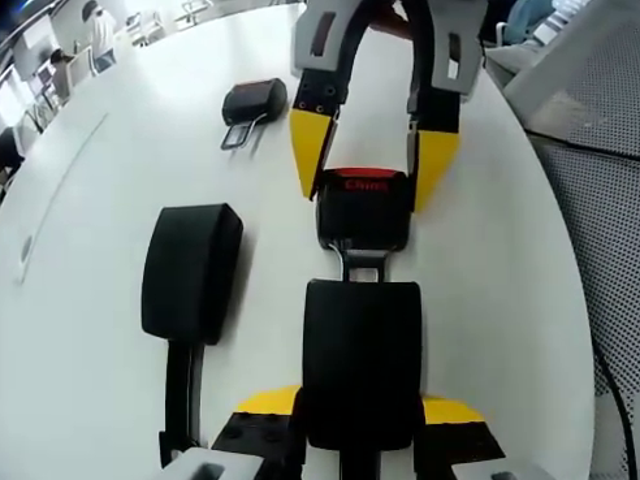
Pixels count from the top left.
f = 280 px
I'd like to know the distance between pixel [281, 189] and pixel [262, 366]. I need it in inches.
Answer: 4.2 in
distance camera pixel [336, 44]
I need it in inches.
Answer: 4.5 in
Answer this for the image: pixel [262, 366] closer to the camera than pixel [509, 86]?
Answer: Yes
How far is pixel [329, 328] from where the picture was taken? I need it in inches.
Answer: 3.9 in
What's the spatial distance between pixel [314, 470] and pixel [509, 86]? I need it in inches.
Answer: 15.5 in
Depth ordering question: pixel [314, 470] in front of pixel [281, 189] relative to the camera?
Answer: Yes
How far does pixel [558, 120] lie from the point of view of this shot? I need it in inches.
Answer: 7.0 in
